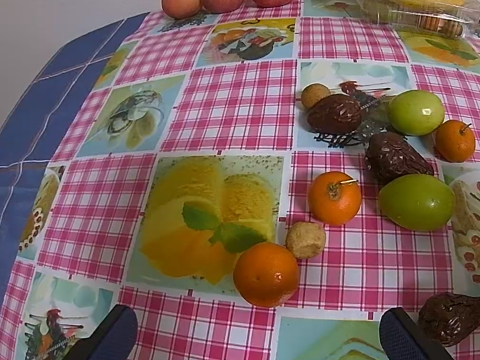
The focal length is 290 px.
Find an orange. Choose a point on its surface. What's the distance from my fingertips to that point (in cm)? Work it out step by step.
Where the fingertips would meet: pixel (255, 297), depth ≈ 13.1 cm
Orange: pixel (265, 276), depth ≈ 16.4 cm
Ahead = object depth - fingertip depth = 16.4 - 13.1 = 3.3 cm
Right of the fingertips ≈ 0.6 cm
Down from the fingertips ≈ -0.3 cm
Straight-line distance = √(ahead² + right² + down²) = √(3.3² + 0.6² + (-0.3)²) = 3.4 cm
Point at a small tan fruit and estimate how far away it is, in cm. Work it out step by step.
Position in the image: (304, 239)
Edge pixels: (285, 240), (325, 240)
Size in the image = 325 - 285 = 40 px
Physical size ≈ 2.5 cm
Depth = focal length · physical size / size in the image = 290 · 2.5 / 40 = 18.1 cm
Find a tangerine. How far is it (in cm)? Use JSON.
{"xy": [455, 139], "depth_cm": 18.3}
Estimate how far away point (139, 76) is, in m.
0.328
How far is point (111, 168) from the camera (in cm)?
26.5
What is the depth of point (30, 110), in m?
0.387
